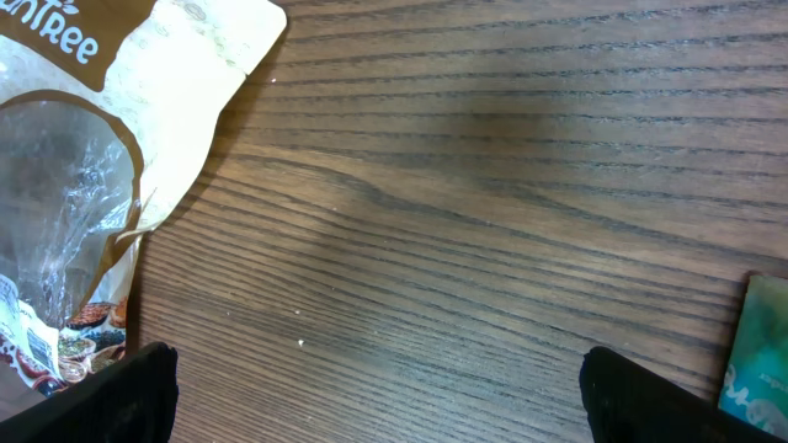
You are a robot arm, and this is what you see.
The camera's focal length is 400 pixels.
Must the jaws be moved left so they line up with the mint-green packet? Write 1 for yes and 0 for no. 0
Must the jaws be moved left so they line up with the small barcode? Write 1 for yes and 0 for no. 1
Check the wrist cam and decide if the hand goes up or down to aim at the mint-green packet. down
